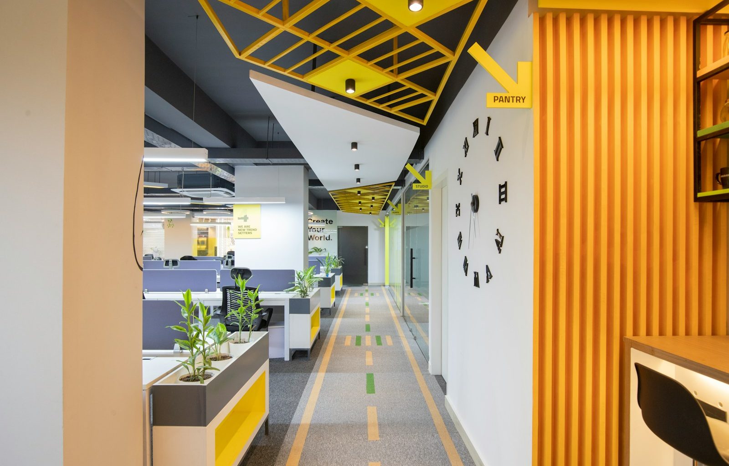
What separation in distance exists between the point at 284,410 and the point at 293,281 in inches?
118

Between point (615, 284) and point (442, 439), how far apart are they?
2026 mm

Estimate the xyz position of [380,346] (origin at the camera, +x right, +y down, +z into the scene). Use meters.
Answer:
(0.26, 1.87, 6.10)

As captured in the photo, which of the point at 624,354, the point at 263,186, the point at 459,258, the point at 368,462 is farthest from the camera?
the point at 263,186

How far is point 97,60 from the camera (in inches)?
61.1

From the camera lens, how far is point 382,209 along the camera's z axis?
47.2 feet

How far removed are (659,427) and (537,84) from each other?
1.61 metres

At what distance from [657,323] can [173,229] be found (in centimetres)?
1918

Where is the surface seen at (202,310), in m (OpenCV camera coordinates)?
(-1.00, 0.48, 2.30)

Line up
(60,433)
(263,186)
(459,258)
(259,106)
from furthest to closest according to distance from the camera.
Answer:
(263,186), (259,106), (459,258), (60,433)

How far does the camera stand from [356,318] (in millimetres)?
8422

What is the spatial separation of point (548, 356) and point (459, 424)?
1.71 m

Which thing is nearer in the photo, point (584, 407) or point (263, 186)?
point (584, 407)

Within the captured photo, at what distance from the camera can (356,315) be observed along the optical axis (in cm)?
883

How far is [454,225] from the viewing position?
359 cm

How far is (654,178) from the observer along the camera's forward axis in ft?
6.10

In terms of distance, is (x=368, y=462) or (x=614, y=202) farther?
(x=368, y=462)

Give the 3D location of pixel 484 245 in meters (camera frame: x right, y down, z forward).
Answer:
(0.85, 0.09, 2.62)

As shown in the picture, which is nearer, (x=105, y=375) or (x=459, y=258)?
(x=105, y=375)

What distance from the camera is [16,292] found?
4.55 ft

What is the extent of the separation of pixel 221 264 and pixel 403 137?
7.25 metres

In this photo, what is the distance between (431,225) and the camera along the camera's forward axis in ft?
15.8

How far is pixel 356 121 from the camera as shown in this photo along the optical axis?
3.74m
